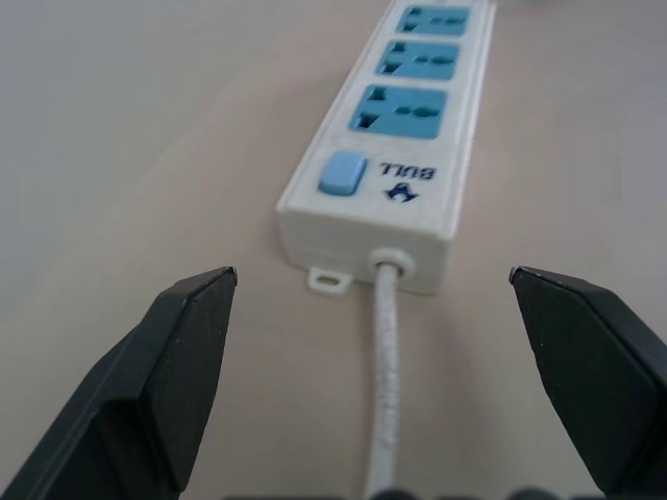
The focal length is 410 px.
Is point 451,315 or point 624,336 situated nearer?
point 624,336

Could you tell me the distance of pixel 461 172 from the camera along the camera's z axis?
0.13 metres

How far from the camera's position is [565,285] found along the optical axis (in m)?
0.08

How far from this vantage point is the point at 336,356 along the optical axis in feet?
0.43

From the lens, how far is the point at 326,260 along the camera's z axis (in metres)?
0.14

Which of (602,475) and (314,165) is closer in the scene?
(602,475)

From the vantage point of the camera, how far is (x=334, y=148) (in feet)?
0.46

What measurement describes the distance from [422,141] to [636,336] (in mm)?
89

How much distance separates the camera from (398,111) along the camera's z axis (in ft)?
0.49

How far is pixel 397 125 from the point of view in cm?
14.2

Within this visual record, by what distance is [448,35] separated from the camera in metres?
0.17

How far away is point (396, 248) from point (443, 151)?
36 mm

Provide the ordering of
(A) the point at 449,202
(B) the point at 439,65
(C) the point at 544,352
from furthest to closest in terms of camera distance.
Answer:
(B) the point at 439,65, (A) the point at 449,202, (C) the point at 544,352

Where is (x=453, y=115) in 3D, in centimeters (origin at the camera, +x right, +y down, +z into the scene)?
(4.2, -4.8, 14.2)

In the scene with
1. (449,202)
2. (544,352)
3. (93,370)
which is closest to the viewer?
(93,370)

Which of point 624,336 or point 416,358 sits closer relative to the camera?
point 624,336

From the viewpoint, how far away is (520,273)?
0.326 feet

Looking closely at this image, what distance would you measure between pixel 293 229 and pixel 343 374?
4.8 cm

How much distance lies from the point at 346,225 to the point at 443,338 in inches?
1.90

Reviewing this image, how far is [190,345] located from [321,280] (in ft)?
0.26

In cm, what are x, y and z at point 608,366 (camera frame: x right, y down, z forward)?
(4.5, 1.9, 6.7)

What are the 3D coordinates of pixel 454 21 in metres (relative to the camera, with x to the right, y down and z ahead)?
(0.053, -0.101, 0.177)

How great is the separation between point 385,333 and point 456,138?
6.9 centimetres
